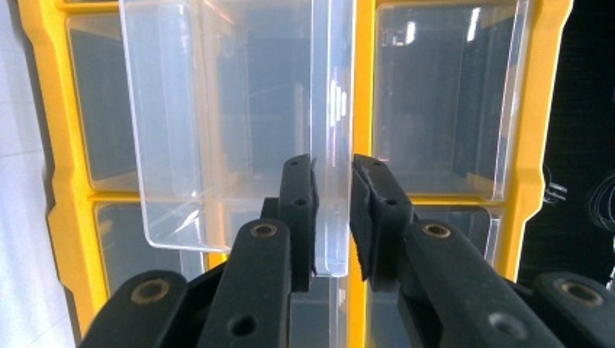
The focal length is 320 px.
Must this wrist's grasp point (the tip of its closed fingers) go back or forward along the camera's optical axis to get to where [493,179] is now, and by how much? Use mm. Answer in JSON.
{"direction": "forward", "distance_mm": 77}

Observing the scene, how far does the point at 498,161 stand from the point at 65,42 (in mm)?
275

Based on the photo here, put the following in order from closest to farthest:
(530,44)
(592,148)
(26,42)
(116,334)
(116,334) < (530,44) < (26,42) < (592,148)

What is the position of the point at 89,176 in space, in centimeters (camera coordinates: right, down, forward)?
(-14.7, 0.2, 21.2)

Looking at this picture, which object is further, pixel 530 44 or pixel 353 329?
pixel 353 329

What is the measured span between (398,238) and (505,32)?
0.175 m

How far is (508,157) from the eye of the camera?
0.185 meters

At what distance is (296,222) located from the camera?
7.8 cm

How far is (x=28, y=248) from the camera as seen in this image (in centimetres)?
19.9

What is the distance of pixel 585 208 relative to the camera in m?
1.078

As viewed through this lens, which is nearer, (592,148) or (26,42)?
(26,42)

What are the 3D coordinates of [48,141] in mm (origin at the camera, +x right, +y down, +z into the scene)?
(-175, -22, 212)

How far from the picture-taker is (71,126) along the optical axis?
7.93 inches

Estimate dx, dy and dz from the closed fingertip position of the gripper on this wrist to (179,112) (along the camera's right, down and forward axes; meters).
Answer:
(-0.080, -0.041, 0.062)

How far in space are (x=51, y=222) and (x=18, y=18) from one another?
13.0cm

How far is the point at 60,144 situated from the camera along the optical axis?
0.202 m

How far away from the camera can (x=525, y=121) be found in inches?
7.10

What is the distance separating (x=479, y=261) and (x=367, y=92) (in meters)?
0.140

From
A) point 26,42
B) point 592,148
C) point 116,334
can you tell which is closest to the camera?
point 116,334

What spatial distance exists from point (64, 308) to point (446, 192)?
10.98 inches

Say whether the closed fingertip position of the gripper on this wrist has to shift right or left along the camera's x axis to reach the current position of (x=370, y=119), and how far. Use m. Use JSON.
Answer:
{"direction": "right", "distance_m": 0.029}

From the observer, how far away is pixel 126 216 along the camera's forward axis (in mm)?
216

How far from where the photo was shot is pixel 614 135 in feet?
3.348

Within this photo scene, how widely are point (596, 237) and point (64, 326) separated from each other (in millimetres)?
1471

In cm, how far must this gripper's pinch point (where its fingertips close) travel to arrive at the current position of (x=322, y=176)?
0.9

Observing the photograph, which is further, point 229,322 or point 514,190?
point 514,190

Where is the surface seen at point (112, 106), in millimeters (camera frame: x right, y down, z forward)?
(-126, -44, 203)
